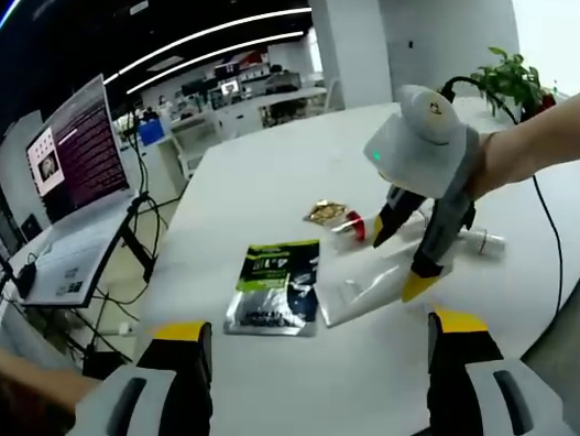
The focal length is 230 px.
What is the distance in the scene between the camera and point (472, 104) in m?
0.93

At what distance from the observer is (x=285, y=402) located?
7.09 inches

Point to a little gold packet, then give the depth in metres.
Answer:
[326, 215], 0.410 metres

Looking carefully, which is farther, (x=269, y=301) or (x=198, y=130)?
(x=198, y=130)

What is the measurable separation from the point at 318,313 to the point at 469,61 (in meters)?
3.06

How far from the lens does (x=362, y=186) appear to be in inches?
18.13

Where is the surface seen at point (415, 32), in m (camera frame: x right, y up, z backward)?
(1.654, 2.591, -2.126)

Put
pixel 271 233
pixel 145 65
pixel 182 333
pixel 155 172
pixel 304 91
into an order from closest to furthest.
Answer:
pixel 182 333 < pixel 271 233 < pixel 155 172 < pixel 304 91 < pixel 145 65

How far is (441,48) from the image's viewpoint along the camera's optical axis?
6.196 feet

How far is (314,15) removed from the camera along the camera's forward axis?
2275 mm

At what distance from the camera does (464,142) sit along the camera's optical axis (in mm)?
122

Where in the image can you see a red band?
(358,226)

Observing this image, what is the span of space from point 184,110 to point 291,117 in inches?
124.46

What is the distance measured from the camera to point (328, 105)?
174.8 cm

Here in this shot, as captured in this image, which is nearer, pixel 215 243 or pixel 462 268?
pixel 462 268

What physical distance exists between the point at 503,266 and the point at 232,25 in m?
6.04

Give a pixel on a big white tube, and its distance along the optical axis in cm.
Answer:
[372, 285], 27.0 cm

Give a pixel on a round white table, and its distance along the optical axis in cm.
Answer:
(290, 409), 17.3 cm

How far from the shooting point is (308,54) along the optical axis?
15.228 feet

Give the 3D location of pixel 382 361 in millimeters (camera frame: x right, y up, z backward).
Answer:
(88, -146, -190)

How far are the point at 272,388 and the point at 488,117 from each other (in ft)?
4.00
